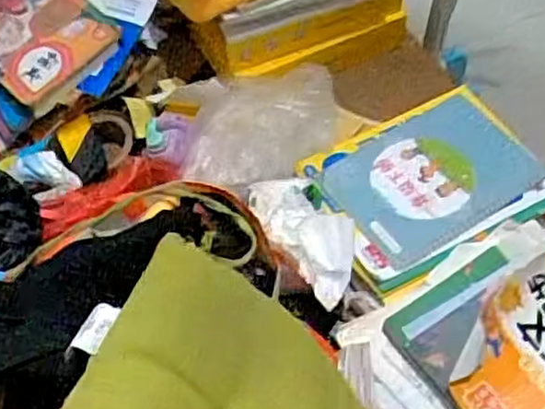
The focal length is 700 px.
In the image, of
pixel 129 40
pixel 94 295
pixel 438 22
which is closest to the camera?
pixel 94 295

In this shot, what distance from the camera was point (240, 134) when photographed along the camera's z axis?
954 millimetres

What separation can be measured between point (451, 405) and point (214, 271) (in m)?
0.383

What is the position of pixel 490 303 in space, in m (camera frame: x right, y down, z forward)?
(0.239, 0.109, 0.783)

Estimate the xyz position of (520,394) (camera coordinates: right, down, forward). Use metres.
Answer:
(0.264, 0.203, 0.759)

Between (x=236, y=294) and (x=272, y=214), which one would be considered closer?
(x=236, y=294)

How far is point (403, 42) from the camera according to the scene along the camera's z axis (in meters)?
1.307

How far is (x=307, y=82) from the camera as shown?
1.003 m

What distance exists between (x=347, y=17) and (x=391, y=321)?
526 mm

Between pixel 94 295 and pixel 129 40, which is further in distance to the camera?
pixel 129 40

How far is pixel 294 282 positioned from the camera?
0.819m

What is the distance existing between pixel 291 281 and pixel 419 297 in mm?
159

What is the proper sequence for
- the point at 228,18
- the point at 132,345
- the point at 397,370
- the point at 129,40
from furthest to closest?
the point at 129,40
the point at 228,18
the point at 397,370
the point at 132,345

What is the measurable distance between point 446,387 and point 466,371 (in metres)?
0.038

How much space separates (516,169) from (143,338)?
66.2 centimetres

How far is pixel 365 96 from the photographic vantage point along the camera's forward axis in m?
1.350

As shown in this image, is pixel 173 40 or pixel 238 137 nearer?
pixel 238 137

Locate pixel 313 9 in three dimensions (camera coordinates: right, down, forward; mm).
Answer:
(62, -298, 1085)

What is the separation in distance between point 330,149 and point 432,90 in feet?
2.064

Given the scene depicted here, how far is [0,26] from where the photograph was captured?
116.7 cm

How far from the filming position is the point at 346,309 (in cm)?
85.8

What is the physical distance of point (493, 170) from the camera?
38.17 inches

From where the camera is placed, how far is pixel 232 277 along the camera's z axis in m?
0.538
